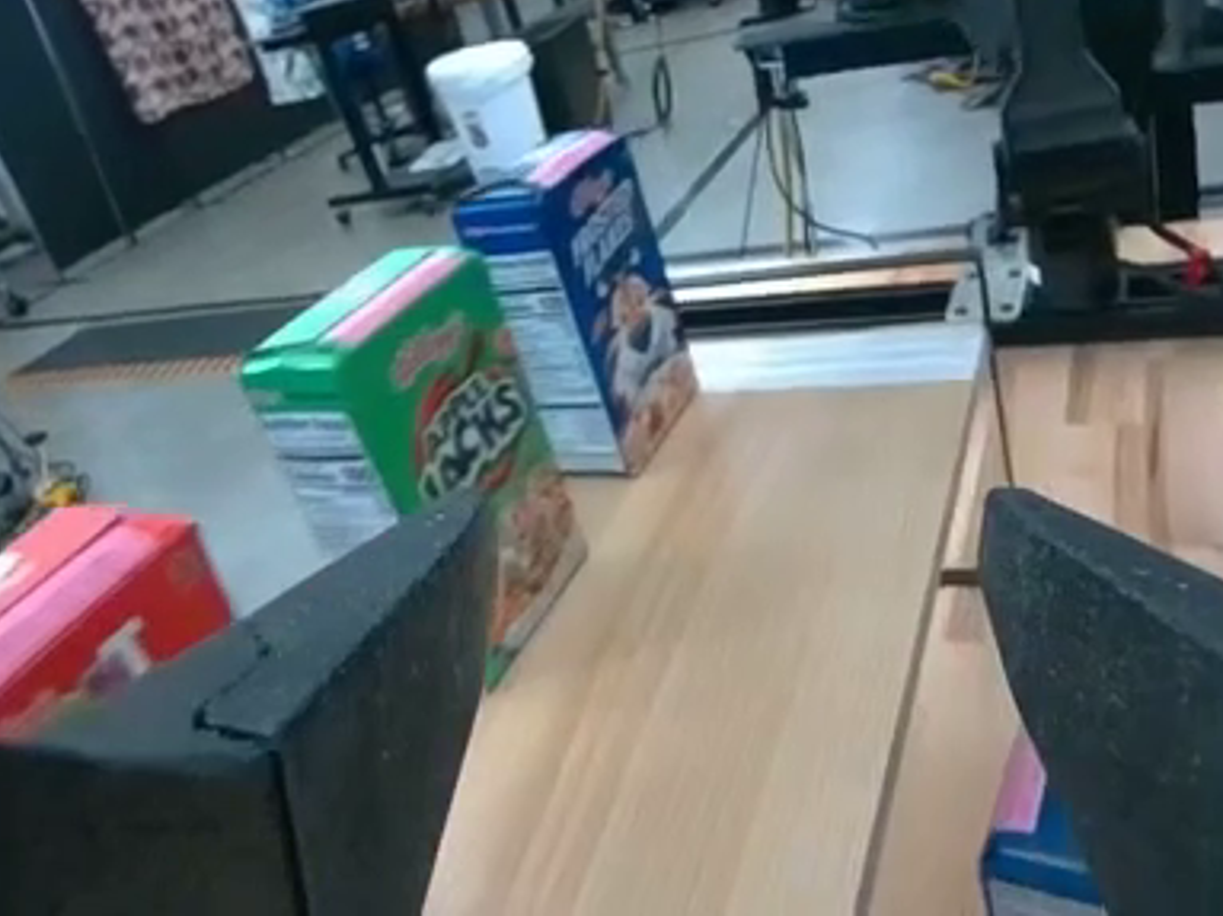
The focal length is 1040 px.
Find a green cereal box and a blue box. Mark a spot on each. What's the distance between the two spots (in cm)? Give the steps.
Green cereal box: pixel (378, 384), depth: about 28.6 cm
Blue box: pixel (557, 225), depth: about 37.1 cm
Gap in the image plane: about 6.9 cm
Depth gap = 37.1 - 28.6 = 8.5 cm
Straight-line distance = sqrt(gap in the image plane^2 + depth gap^2) = sqrt(6.9^2 + 8.5^2) = 10.9 cm
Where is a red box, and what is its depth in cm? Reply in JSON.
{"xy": [97, 598], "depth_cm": 19.7}
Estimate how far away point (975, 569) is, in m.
0.515
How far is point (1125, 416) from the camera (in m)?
0.596
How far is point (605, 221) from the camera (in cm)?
39.7
